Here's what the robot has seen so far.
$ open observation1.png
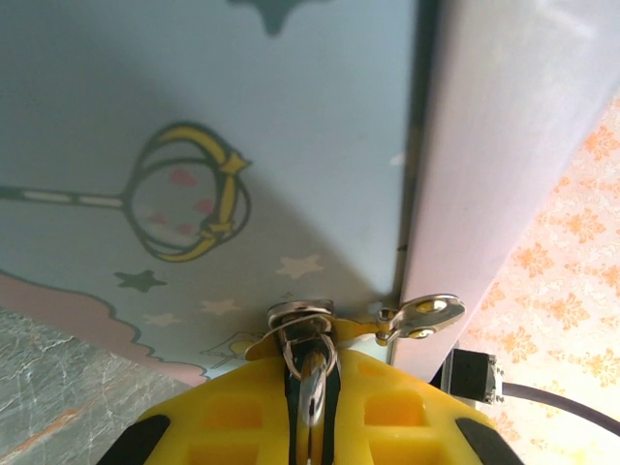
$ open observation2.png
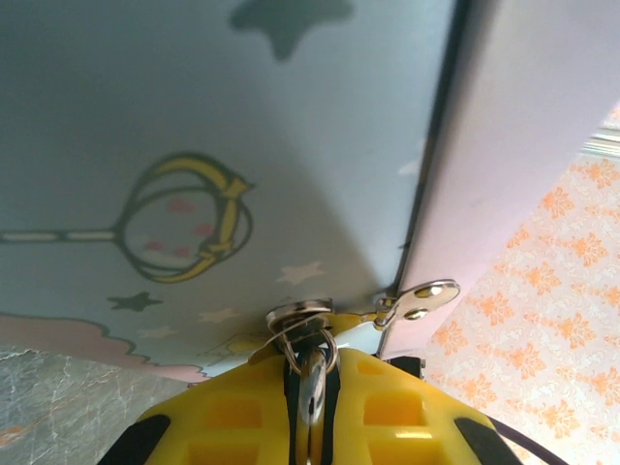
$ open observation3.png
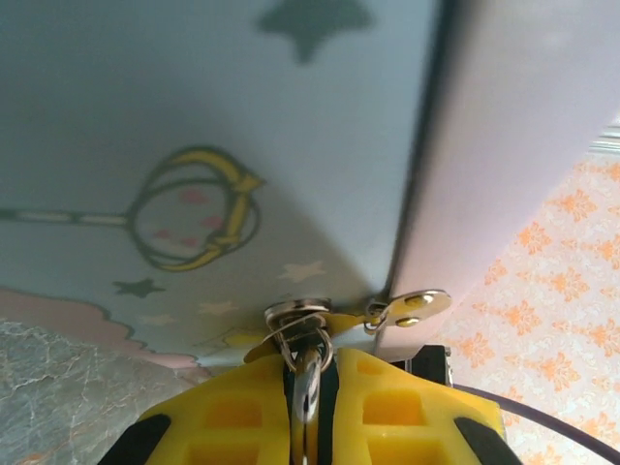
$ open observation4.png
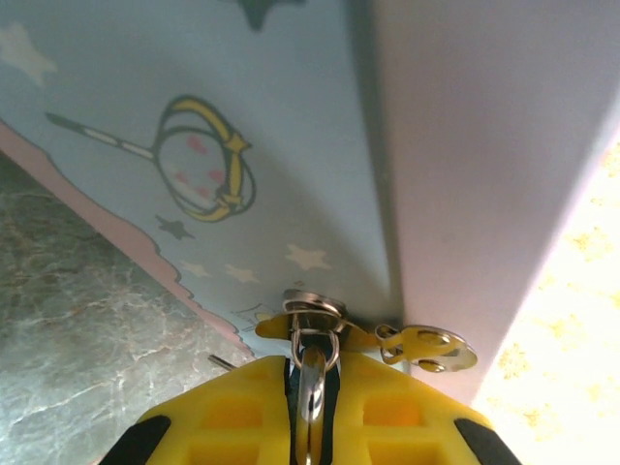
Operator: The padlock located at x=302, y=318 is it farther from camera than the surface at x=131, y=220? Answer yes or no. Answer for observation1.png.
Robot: Yes
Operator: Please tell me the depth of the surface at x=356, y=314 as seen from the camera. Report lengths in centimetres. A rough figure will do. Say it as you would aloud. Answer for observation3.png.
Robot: Eight centimetres
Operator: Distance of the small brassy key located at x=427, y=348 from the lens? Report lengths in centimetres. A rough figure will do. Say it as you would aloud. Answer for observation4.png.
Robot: Eight centimetres
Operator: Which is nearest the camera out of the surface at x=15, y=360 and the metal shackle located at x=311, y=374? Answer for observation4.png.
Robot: The metal shackle located at x=311, y=374
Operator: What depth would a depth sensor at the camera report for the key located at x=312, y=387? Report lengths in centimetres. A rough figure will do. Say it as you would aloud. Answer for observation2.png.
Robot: Six centimetres
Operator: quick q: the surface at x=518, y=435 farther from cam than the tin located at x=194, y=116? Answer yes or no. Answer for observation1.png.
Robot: Yes
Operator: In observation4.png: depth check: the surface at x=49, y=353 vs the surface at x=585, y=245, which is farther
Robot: The surface at x=585, y=245
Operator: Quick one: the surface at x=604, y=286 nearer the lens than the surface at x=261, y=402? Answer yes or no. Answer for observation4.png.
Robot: No
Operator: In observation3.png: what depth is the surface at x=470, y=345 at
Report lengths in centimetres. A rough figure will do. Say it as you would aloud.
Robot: Sixty-four centimetres
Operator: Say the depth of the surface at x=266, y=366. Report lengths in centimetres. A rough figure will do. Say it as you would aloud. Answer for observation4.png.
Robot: Eight centimetres
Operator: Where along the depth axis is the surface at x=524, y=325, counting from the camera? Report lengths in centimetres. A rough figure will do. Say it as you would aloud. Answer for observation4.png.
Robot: Sixty centimetres
